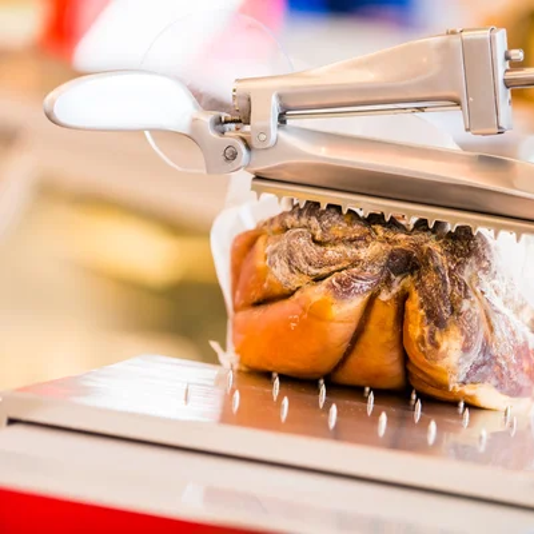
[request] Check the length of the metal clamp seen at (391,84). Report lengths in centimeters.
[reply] Physically, the metal clamp seen at (391,84) is about 17.1 centimeters in length.
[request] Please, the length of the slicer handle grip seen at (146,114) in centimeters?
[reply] The longest side of the slicer handle grip seen at (146,114) is approximately 12.1 centimeters.
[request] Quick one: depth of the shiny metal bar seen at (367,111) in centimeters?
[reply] The depth of the shiny metal bar seen at (367,111) is 97.3 centimeters.
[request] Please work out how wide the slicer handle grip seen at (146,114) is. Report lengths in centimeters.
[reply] The span of the slicer handle grip seen at (146,114) from edge to edge is 3.5 centimeters.
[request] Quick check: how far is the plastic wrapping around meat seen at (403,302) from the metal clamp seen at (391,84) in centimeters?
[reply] The distance separating the plastic wrapping around meat seen at (403,302) and the metal clamp seen at (391,84) is roughly 13.7 centimeters.
